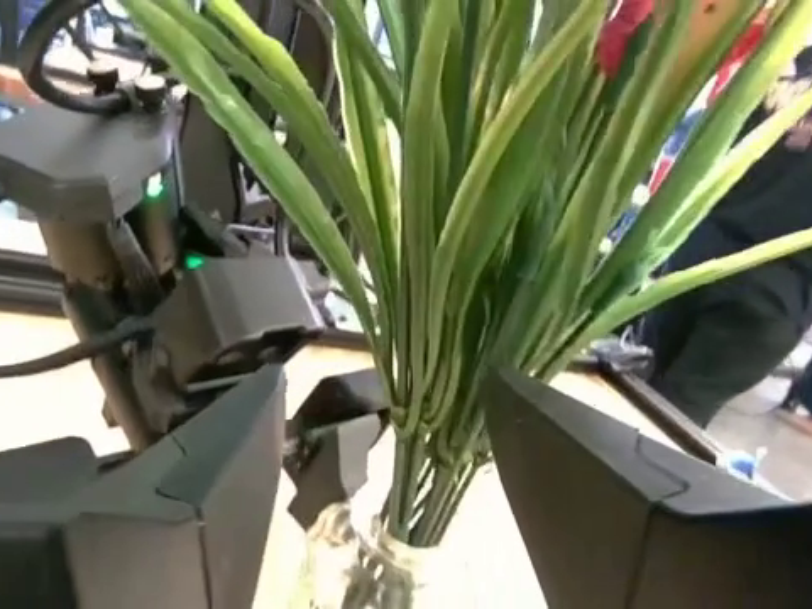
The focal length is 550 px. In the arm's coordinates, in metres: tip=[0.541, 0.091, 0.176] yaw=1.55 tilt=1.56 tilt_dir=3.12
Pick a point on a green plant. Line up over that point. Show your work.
Green plant: at (482, 171)
Spot straight below the gripper: (398, 393)
Gap right in the picture: about 0.000 m
Gap up in the picture: about -0.002 m
Picture right, in the arm's axes = (cos(yaw), sin(yaw)) = (cos(1.55), sin(1.55)) = (0.021, 1.000)
Picture up, in the arm's axes = (-sin(yaw), cos(yaw)) = (-1.000, 0.021)
Move = gap right * picture right + gap up * picture up = 0.000 * (0.021, 1.000) + (-0.002) * (-1.000, 0.021) = (0.002, 0.000) m
Target = tip + move = (0.541, 0.091) + (0.002, 0.000) = (0.543, 0.091) m
Distance to move = sqrt(0.002^2 + 0.000^2) = 0.002 m
Lined up before moving (within 0.02 m)? 0.002 < 0.02, so yes
